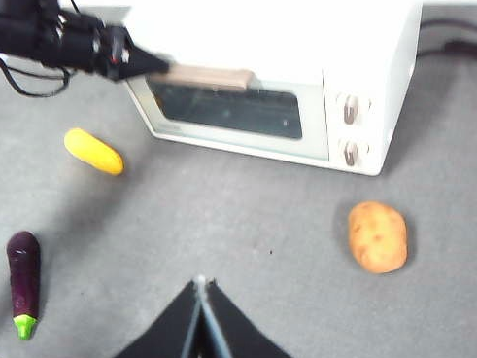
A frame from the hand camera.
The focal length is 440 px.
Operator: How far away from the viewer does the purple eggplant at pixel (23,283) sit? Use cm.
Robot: It's about 61.9 cm away.
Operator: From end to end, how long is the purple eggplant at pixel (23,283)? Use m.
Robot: 0.159 m.
